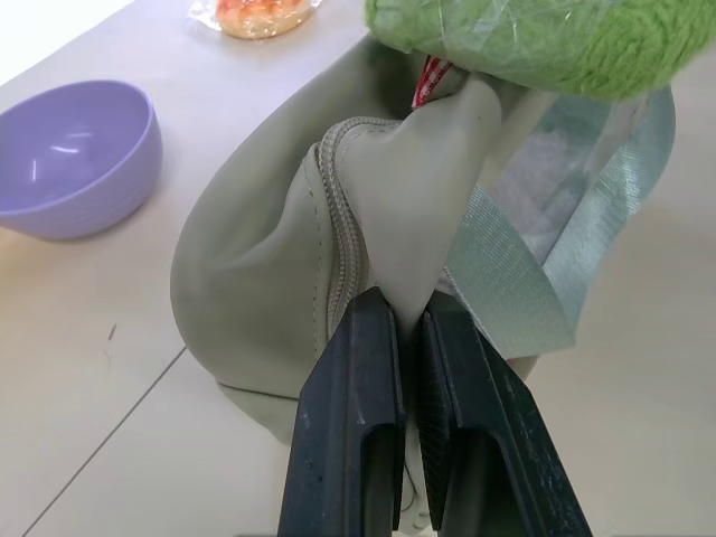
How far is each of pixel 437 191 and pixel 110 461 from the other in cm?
23.3

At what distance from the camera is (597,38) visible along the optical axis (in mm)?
79

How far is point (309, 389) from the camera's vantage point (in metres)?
0.066

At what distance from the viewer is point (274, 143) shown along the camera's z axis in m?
0.115

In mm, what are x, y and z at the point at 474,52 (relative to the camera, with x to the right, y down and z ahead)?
(23, -44, 88)

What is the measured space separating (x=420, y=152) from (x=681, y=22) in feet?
0.163

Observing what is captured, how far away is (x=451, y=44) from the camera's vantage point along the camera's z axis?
0.090 metres

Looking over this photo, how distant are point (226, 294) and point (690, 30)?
110mm

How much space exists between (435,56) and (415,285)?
0.174 feet

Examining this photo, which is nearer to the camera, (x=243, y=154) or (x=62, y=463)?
(x=243, y=154)

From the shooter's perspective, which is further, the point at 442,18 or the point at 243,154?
the point at 243,154

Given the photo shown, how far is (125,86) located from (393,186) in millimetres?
327

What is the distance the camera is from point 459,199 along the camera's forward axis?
8.4 centimetres

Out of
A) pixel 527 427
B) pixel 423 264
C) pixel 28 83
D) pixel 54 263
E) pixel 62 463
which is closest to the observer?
pixel 527 427

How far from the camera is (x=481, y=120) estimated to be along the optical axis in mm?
92

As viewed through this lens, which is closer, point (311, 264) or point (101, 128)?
point (311, 264)

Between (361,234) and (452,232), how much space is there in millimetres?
23

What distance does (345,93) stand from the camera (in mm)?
119

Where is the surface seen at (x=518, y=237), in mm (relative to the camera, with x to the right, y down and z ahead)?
(40, -8, 109)

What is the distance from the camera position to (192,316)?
11.8 centimetres

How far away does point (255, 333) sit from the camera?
0.395 feet

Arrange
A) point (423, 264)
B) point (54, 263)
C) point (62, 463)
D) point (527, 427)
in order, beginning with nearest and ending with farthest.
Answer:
point (527, 427), point (423, 264), point (62, 463), point (54, 263)

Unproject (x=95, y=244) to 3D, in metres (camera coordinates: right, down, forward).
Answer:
(-0.190, -0.019, 0.317)
